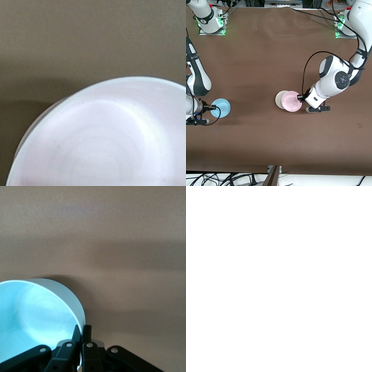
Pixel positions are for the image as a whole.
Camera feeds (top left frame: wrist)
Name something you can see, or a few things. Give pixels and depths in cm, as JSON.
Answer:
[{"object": "pink bowl", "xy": [136, 172], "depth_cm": 21.5}]

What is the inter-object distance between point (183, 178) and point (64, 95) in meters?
0.11

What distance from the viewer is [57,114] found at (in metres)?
0.20

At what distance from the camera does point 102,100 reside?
0.20m

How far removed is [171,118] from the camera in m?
0.19

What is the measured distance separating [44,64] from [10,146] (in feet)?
0.22

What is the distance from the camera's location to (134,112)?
0.20 meters

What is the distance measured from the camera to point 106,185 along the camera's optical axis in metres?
0.21

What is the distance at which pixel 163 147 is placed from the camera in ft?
0.69

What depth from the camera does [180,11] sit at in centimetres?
30.9

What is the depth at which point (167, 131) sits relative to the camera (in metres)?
0.20

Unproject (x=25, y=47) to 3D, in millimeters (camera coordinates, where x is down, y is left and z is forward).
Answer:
(-33, 49, 253)

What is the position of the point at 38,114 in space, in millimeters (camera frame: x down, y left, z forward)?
(16, 42, 269)
